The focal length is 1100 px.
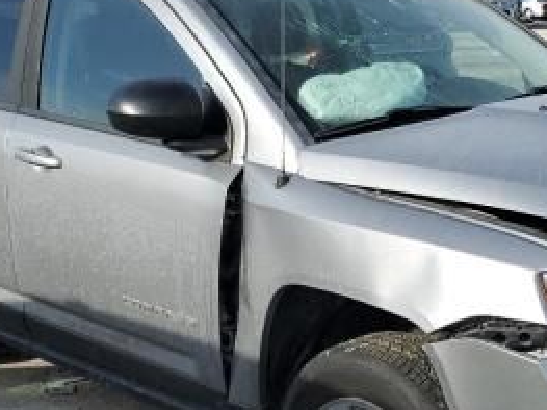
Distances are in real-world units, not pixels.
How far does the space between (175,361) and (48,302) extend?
753 mm

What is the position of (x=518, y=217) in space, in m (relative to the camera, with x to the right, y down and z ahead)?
(0.60, 0.03, 2.65)

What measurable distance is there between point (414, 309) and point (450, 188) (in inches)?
12.3

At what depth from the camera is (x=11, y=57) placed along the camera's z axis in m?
4.22

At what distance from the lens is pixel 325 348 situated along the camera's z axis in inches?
127

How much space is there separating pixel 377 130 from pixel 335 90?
0.22m

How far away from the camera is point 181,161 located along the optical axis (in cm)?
340

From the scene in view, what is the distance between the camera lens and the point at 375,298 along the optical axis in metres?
2.79

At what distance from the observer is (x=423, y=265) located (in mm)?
2661

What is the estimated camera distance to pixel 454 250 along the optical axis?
2.60 m

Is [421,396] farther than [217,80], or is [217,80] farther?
[217,80]

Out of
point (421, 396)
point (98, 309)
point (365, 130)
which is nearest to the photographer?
point (421, 396)

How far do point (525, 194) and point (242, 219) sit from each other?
926 mm

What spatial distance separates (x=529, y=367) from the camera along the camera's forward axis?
8.01ft

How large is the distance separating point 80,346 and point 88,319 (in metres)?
0.13

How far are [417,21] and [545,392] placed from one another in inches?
70.9

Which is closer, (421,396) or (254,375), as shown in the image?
(421,396)

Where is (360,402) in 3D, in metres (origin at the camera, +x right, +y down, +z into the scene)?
(0.23, 0.51, 2.84)

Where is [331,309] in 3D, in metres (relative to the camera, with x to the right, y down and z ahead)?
(0.17, 0.30, 3.14)

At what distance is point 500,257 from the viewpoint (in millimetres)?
2523

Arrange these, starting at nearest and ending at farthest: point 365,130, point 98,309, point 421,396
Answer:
point 421,396 → point 365,130 → point 98,309

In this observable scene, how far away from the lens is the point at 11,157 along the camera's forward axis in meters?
4.06
